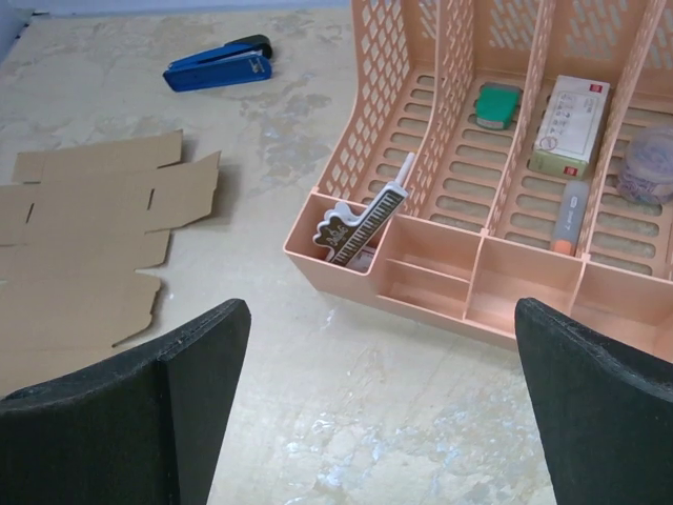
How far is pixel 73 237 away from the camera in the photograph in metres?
0.601

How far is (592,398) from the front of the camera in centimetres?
8.9

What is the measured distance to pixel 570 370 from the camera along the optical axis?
100mm

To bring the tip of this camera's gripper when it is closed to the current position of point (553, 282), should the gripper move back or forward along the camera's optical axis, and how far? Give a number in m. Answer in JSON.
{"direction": "forward", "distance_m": 0.228}

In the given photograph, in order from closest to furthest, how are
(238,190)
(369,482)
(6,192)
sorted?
(369,482) → (238,190) → (6,192)

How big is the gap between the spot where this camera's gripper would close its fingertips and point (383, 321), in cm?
30.3

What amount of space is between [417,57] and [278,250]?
291 millimetres

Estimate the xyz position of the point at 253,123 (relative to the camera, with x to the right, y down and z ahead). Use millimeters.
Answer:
(-106, -167, 611)

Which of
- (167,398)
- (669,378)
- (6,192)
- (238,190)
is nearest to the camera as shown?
(669,378)

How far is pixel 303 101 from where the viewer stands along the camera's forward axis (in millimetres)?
606

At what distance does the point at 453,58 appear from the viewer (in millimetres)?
456

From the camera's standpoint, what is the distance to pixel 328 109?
58.8 centimetres

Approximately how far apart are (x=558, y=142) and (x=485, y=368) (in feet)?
0.774

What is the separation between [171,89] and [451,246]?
1.615 ft

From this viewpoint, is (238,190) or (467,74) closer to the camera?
(467,74)

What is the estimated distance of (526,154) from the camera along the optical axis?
482 millimetres

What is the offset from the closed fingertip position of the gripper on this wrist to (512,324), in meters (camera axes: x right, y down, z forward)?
(0.146, 0.048, 0.252)

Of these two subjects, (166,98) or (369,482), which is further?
(166,98)

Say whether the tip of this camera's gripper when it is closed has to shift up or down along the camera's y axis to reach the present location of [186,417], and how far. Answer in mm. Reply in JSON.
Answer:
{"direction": "down", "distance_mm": 20}

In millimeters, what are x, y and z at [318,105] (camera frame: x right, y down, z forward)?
(-22, -189, 597)

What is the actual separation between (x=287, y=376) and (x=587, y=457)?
37.7 cm

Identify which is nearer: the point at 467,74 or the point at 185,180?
the point at 467,74

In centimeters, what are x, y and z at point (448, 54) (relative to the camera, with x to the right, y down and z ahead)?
(11.0, -19.5, 44.1)

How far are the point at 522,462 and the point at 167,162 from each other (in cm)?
52.9

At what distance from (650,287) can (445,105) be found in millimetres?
267

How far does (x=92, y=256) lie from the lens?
579mm

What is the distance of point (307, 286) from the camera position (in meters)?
0.484
